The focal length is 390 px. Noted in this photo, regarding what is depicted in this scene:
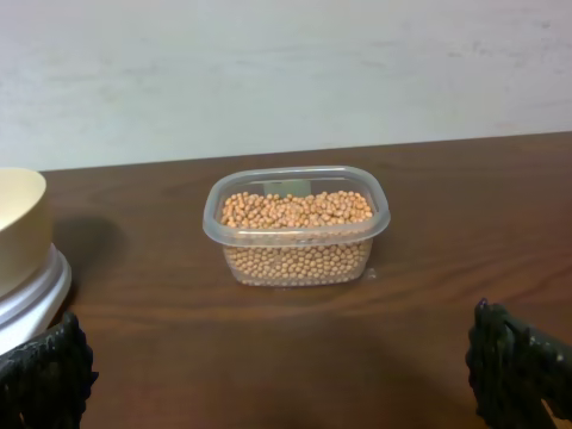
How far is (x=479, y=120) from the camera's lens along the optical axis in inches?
24.48

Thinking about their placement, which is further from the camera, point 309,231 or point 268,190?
point 268,190

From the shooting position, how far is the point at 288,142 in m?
0.614

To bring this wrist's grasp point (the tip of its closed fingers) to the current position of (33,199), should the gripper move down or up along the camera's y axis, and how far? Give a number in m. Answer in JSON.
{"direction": "up", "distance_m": 0.048}

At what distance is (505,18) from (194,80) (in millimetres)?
447

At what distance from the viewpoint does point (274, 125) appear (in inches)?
23.53

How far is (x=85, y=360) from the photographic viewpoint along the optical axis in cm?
9.4

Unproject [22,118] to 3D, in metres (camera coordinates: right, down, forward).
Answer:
(-0.395, -0.144, 0.558)

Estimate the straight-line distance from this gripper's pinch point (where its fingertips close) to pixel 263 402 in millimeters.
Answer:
190

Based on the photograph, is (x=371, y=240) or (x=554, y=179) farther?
(x=554, y=179)

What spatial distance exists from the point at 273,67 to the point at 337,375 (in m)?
0.432

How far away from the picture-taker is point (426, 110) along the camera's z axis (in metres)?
0.605

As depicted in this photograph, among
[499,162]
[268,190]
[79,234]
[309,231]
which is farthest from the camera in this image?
[499,162]

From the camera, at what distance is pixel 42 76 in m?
0.532

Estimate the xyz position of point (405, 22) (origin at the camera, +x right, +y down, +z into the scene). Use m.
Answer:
(0.166, -0.267, 0.539)

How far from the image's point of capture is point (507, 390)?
76 millimetres

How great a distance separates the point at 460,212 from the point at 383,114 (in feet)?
0.735

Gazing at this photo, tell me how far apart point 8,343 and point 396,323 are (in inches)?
11.84

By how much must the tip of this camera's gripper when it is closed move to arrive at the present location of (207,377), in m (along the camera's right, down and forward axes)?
(-0.053, 0.084, 0.183)

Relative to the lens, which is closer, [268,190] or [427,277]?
[427,277]

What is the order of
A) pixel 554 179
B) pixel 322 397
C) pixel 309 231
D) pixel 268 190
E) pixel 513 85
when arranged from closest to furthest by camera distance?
pixel 322 397 < pixel 309 231 < pixel 268 190 < pixel 554 179 < pixel 513 85

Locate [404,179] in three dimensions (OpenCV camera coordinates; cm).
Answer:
(15.8, -4.7, 52.5)

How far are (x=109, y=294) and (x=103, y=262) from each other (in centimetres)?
5.5

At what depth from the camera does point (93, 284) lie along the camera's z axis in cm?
37.1

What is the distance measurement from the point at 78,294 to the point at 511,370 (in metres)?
0.375

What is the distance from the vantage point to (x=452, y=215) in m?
0.445

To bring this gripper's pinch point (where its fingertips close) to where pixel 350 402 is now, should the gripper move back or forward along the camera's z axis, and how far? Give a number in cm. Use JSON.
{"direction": "forward", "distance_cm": 16.3}
